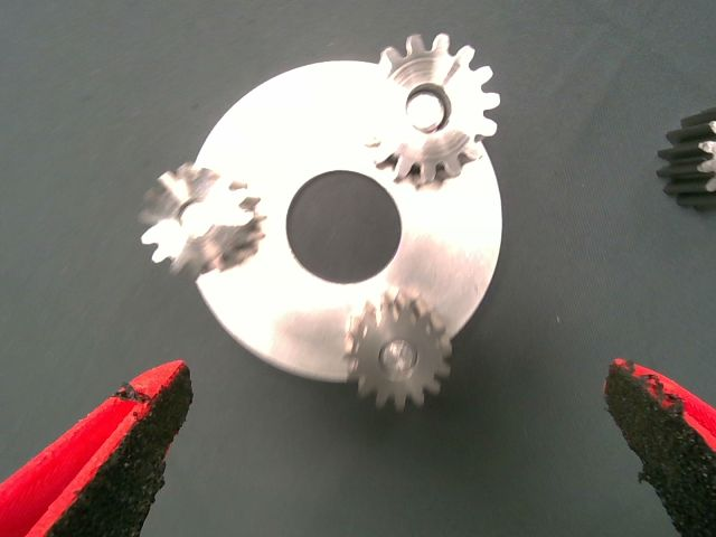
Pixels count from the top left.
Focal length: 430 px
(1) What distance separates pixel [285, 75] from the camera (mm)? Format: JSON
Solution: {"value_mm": 179}
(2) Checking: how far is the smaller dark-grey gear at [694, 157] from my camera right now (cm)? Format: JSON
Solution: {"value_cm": 17.1}
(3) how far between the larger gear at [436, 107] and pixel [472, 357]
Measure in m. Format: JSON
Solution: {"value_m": 0.113}
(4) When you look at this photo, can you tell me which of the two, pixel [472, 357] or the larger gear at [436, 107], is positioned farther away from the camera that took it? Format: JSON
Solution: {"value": "pixel [472, 357]"}
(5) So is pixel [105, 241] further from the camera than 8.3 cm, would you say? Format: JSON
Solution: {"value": true}
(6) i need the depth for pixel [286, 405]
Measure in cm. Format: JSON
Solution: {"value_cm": 20.5}
